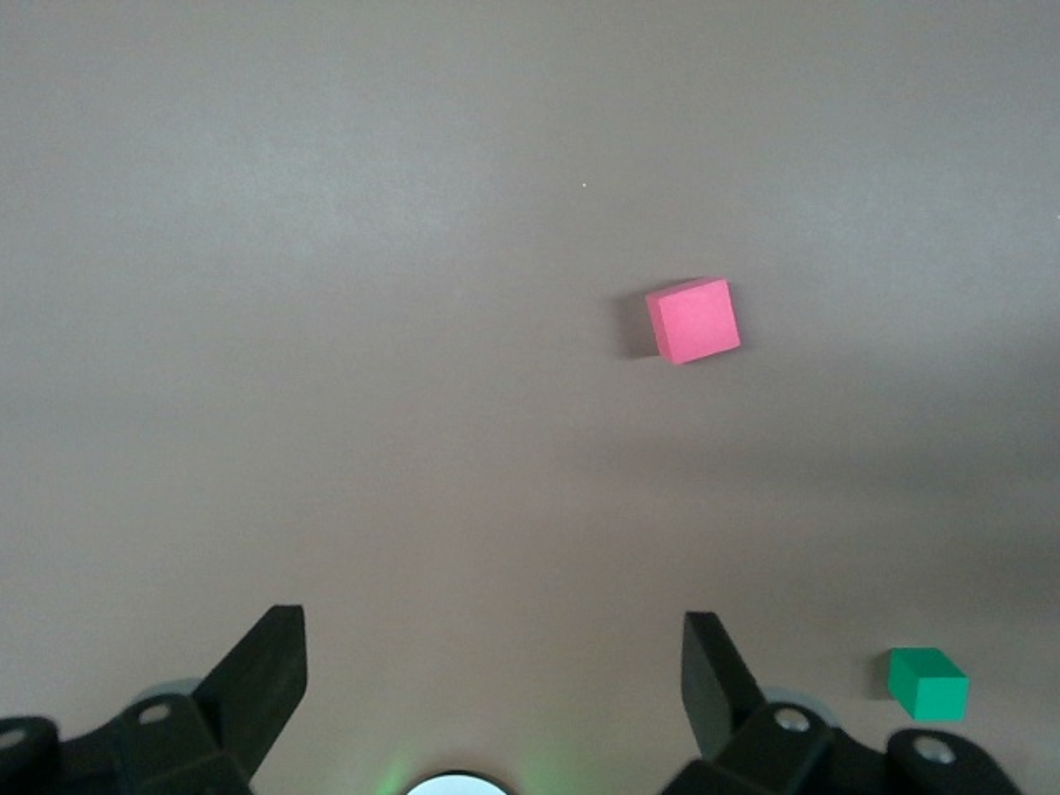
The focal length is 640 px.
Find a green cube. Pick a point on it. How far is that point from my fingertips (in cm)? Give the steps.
Where the fingertips would meet: pixel (494, 647), depth ≈ 16.4 cm
Green cube: pixel (929, 686), depth ≈ 62.7 cm
Ahead = object depth - fingertip depth = 62.7 - 16.4 = 46.3 cm
Right of the fingertips ≈ 40.0 cm
Down from the fingertips ≈ 21.6 cm
Straight-line distance = sqrt(ahead^2 + right^2 + down^2) = sqrt(46.3^2 + 40.0^2 + 21.6^2) = 64.9 cm
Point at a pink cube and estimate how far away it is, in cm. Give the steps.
Position in the image: (693, 322)
Edges: (654, 330), (733, 310)
Size in the image = sqrt((733 - 654)^2 + (330 - 310)^2) = 81 px
Actual size ≈ 6.8 cm
Distance from the camera = focal length * actual size / size in the image = 640 * 6.8 / 81 = 53.7 cm
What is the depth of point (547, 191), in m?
0.577
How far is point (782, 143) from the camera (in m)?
0.568
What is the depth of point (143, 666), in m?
0.684
